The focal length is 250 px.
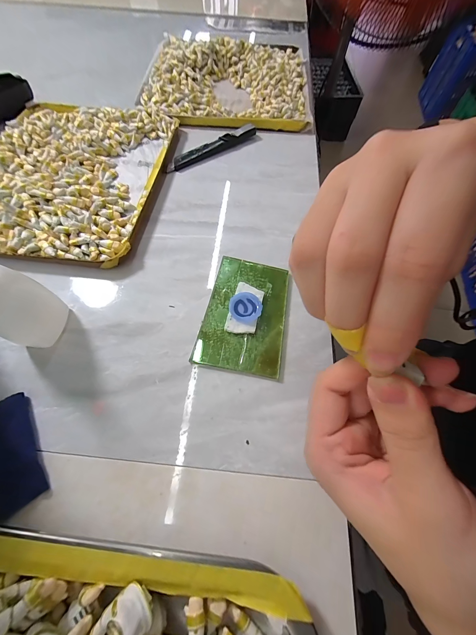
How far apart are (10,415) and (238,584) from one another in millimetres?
178

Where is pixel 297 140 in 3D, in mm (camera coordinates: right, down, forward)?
(79, -238, 331)

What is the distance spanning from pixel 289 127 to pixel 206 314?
0.966 ft

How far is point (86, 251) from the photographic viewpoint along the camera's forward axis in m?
0.22

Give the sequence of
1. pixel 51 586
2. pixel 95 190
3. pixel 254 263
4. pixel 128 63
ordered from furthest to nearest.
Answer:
pixel 128 63 → pixel 95 190 → pixel 254 263 → pixel 51 586

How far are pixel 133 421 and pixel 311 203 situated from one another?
27.8 centimetres

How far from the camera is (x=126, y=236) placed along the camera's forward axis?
0.24 meters

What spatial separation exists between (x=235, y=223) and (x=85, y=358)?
0.621 ft

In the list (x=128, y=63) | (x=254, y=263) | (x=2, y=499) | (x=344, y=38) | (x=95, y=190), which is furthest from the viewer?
(x=128, y=63)

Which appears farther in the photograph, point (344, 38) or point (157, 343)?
point (344, 38)

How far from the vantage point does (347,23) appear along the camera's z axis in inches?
20.47

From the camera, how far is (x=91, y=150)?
0.28 metres

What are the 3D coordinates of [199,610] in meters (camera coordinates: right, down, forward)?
(-0.019, 0.146, 0.123)

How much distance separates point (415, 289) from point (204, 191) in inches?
10.23

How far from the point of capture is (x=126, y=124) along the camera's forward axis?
0.989ft

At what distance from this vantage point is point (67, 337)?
201 millimetres

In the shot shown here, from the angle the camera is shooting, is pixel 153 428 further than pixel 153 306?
No

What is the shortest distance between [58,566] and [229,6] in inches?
50.61

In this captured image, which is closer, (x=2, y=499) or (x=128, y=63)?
(x=2, y=499)

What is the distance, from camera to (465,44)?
1.42 m

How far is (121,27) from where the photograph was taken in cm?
65.7

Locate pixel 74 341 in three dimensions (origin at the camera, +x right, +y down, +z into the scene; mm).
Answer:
(-133, 20, 200)

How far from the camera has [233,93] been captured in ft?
1.22
